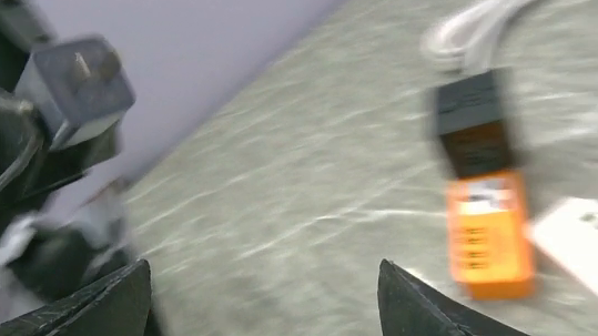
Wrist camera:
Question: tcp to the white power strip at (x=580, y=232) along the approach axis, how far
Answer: about 107 mm

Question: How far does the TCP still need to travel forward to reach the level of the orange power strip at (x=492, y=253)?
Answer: about 109 mm

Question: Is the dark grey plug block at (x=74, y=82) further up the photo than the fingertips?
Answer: yes

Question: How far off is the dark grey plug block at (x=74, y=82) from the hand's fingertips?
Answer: about 91 mm

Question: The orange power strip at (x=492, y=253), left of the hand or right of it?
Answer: right

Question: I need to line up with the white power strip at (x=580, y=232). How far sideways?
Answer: right: 218 mm

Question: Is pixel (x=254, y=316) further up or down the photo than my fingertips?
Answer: down

